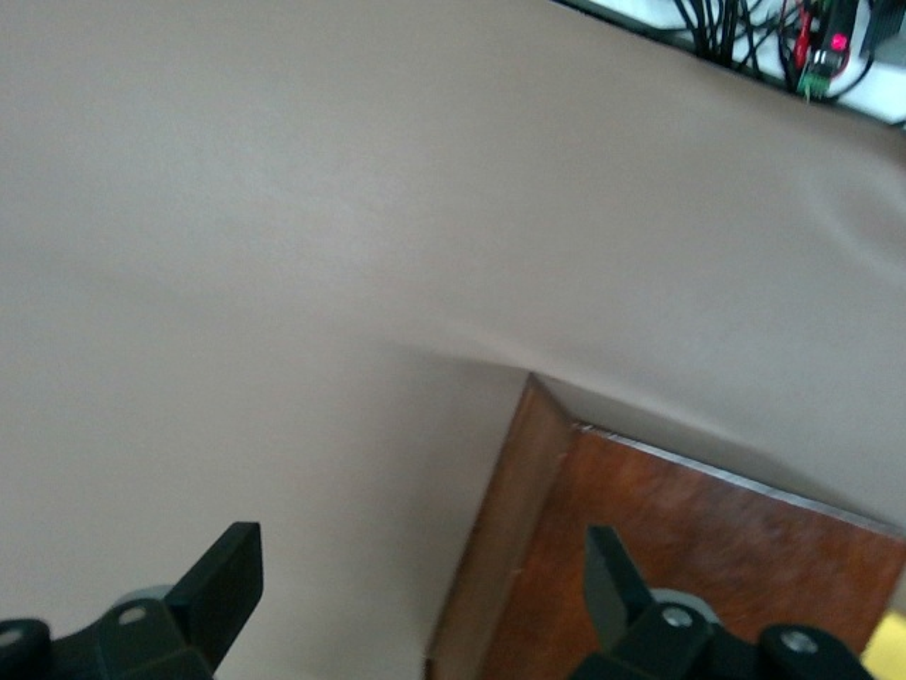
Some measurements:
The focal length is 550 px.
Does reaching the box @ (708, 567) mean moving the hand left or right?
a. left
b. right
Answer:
b
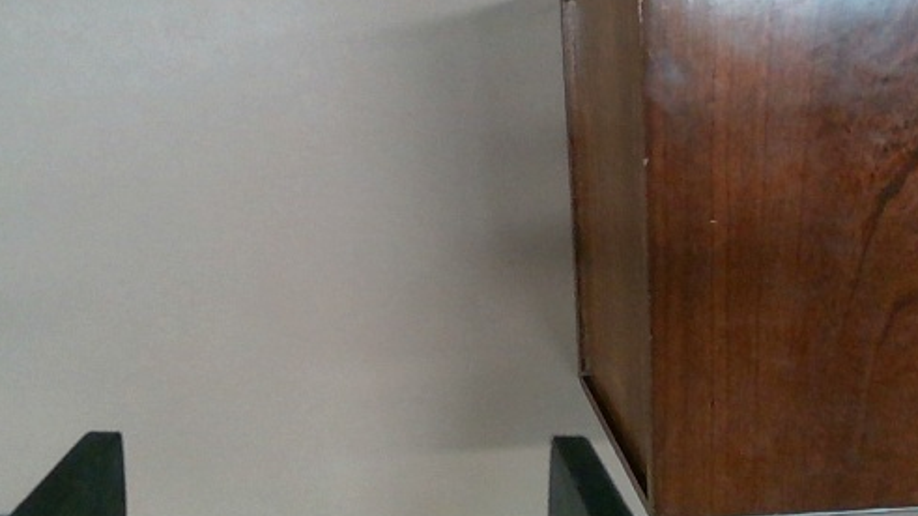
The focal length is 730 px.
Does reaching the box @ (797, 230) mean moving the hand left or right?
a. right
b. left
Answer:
a
